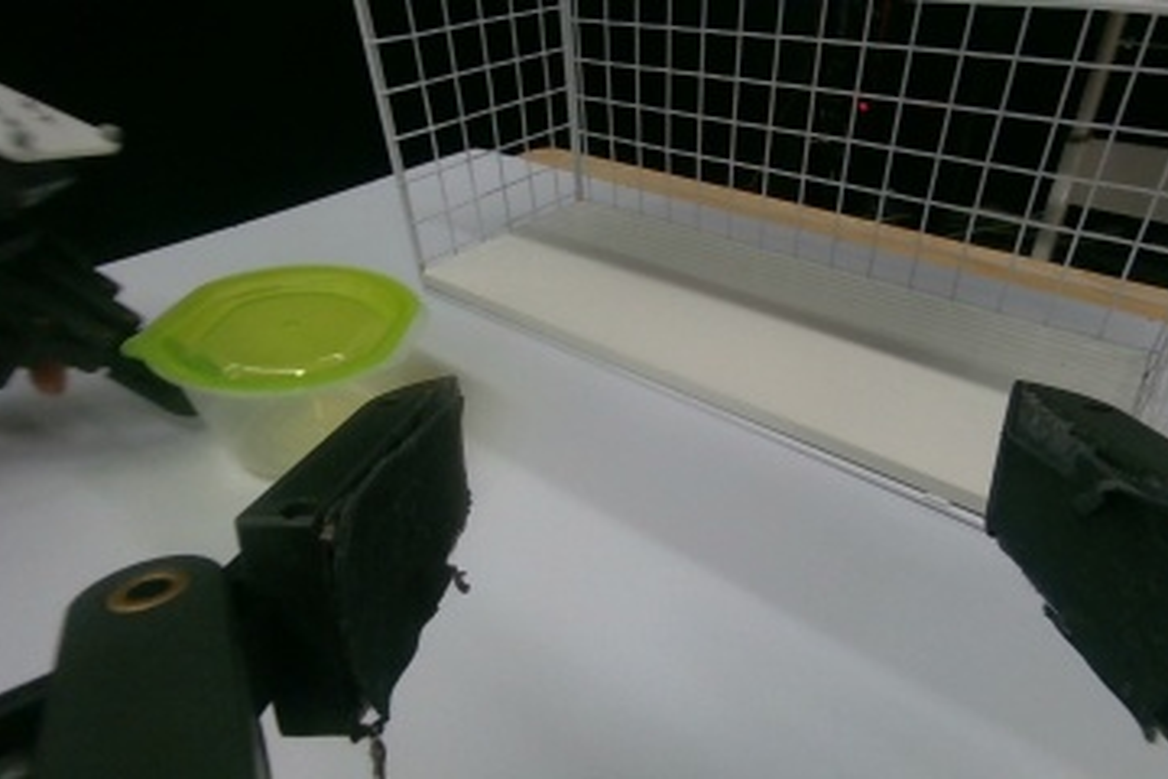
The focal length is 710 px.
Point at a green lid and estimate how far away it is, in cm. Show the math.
Pixel: (283, 329)
Endpoints: (147, 329), (407, 329)
Size in the image = 407 - 147 = 260 px
Actual size ≈ 10.7 cm
Depth = focal length · actual size / size in the image = 710 · 10.7 / 260 = 29.2 cm
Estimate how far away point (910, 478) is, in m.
0.30
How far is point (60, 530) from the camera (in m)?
0.29
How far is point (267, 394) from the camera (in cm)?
27.3
